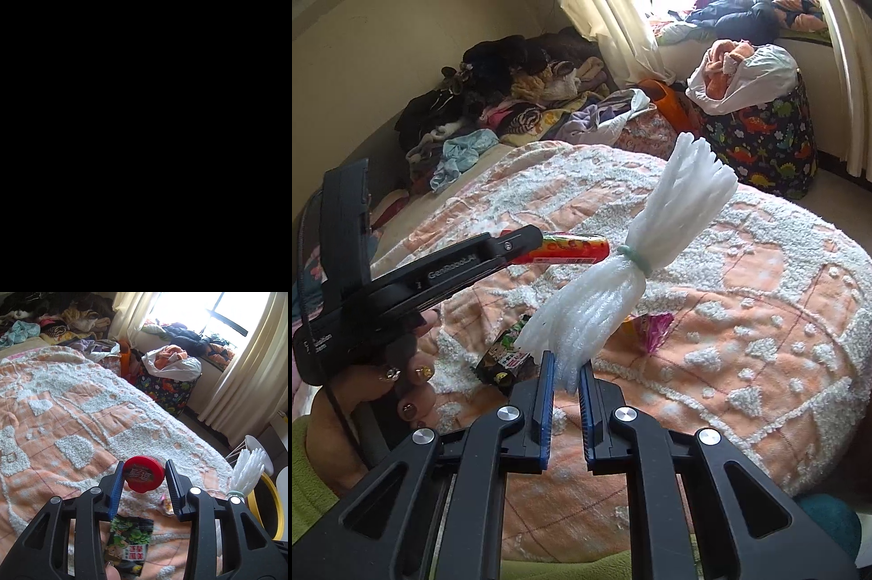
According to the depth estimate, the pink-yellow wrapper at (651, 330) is 17.1 cm from the camera.
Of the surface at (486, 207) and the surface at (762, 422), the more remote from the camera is the surface at (486, 207).
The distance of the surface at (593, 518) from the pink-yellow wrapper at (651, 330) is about 12.7 cm.
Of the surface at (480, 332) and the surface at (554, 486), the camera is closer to the surface at (554, 486).
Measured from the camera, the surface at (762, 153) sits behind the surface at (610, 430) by 69.2 cm.
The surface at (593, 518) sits 12.2 cm from the camera.
